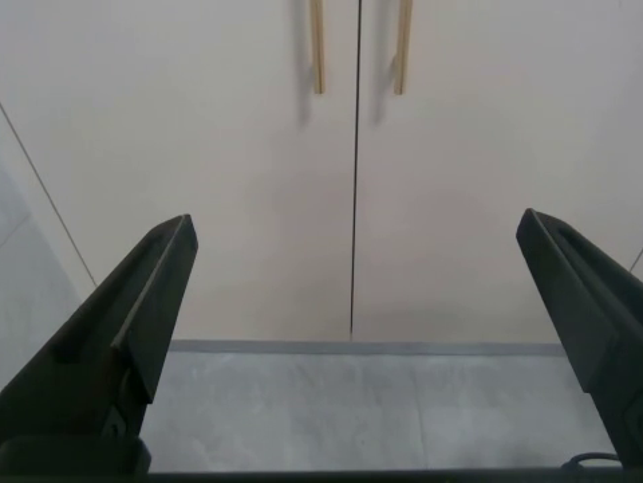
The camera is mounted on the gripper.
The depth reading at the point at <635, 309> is 0.09 meters.
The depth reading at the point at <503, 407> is 0.79 meters.
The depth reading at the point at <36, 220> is 0.60 meters.
